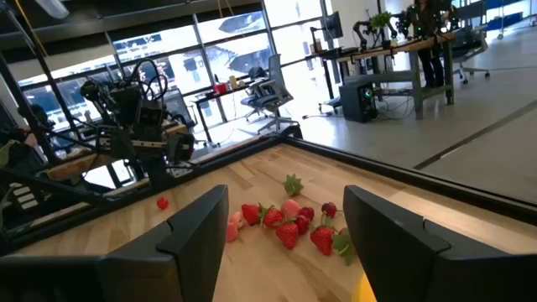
(1) Tell me whether the hand should shift up or down, as the wrist camera sees it, to point at the pink fruit seen at [289, 206].
Solution: down
(2) What advance is still needed to bring the fingertips level with the pink fruit seen at [289, 206] (cm)? No need to be exact.
Solution: 28
